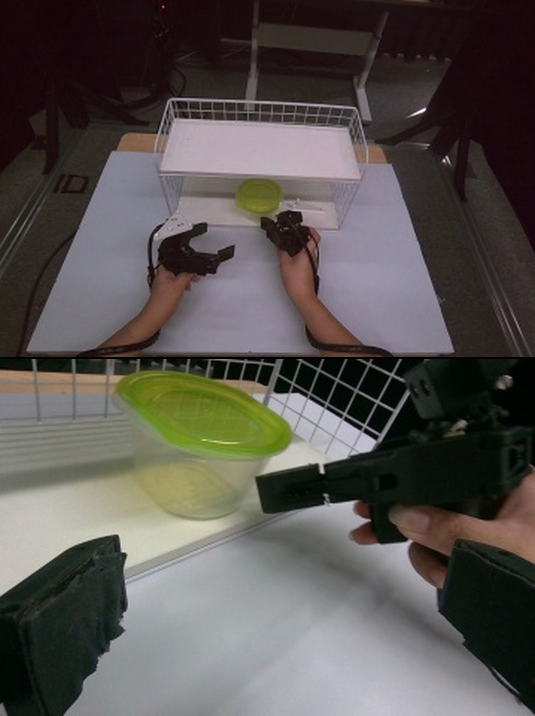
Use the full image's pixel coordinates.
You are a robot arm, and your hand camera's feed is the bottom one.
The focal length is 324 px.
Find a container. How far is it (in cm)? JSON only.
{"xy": [203, 441], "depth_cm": 16.9}
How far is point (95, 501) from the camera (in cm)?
19.8
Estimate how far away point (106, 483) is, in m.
0.213
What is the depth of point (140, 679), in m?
0.145
